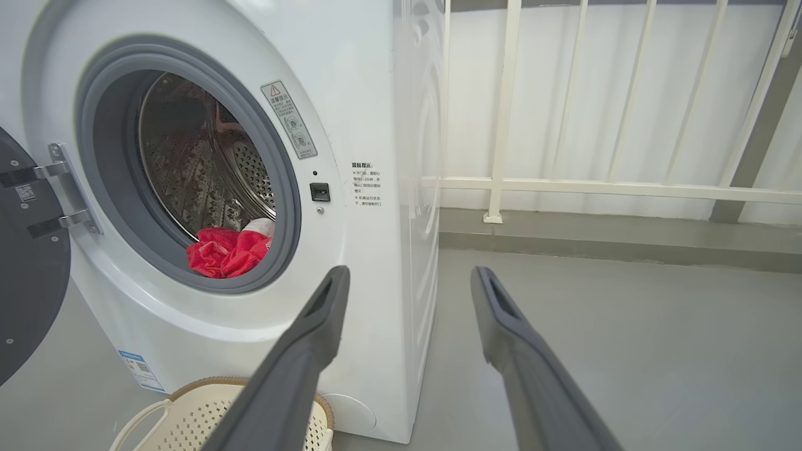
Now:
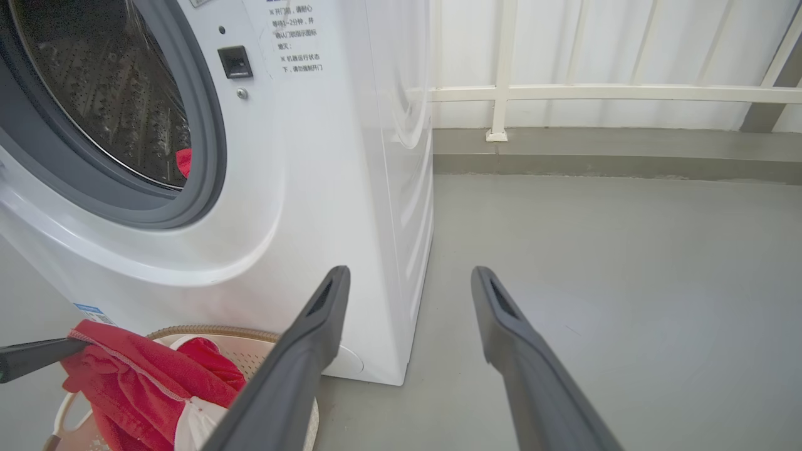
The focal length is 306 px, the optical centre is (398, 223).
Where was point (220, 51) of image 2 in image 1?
[311, 184]
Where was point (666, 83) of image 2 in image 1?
[638, 181]
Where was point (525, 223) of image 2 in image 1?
[519, 299]
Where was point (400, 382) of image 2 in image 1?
[406, 440]
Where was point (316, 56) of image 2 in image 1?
[378, 198]
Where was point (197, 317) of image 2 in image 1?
[236, 370]
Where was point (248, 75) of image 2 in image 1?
[327, 200]
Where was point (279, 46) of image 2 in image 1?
[355, 190]
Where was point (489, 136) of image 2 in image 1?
[486, 218]
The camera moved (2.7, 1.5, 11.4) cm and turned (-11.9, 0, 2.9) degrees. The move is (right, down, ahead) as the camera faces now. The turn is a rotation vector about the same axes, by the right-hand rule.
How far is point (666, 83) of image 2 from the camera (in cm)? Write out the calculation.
Same point in image 1: (638, 181)
Lens distortion: too large to triangulate
Depth ≈ 87.3 cm
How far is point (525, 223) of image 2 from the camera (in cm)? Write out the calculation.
Same point in image 1: (519, 299)
Lens distortion: small
Without the rotation = (519, 299) rotated by (11.9, 0, -2.9) degrees = (518, 228)
Disparity in x = 518 − 525 = -7 px, too small to triangulate
Depth ≈ 74.9 cm
